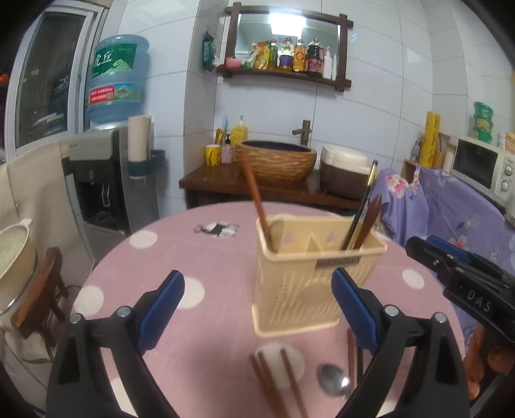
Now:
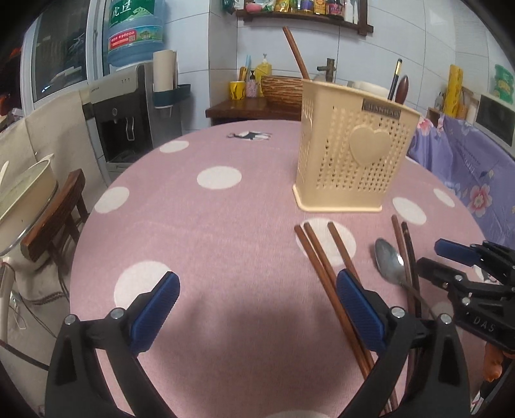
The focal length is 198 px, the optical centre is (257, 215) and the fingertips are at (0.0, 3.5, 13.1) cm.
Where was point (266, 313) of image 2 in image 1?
out of view
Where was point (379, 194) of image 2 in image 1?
[336, 313]
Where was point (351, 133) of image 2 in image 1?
[302, 288]
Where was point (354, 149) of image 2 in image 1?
[306, 296]
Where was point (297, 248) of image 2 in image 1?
[249, 378]
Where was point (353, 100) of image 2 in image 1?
[305, 264]
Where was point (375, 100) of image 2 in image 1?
[331, 258]
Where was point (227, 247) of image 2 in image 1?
[191, 375]
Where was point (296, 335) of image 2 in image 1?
out of view
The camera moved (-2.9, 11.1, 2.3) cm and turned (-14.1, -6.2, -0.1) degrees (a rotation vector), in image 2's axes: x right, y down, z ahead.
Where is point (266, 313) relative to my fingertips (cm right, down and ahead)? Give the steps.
In image 1: out of view, so can't triangulate
Estimated depth ≈ 14.8 cm
Right of the camera ≈ 0.7 cm
Down from the camera ≈ 8.1 cm
From the fingertips = (right, down, depth) − fingertips = (0.7, 8.1, 14.8) − (0.0, 3.5, 13.1) = (0.7, 4.6, 1.7) cm
If I closed now, would that point be between the fingertips? no
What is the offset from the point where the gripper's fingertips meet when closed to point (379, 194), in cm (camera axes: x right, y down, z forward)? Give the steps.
In image 1: (336, 313)
Lens distortion: too large to triangulate
Estimated depth ≈ 23.1 cm
Right of the camera ≈ 16.6 cm
Down from the camera ≈ -3.0 cm
From the fingertips = (right, down, depth) − fingertips = (16.6, -3.0, 23.1) − (0.0, 3.5, 13.1) = (16.6, -6.5, 10.0) cm
If I closed now, would that point be between the fingertips? no
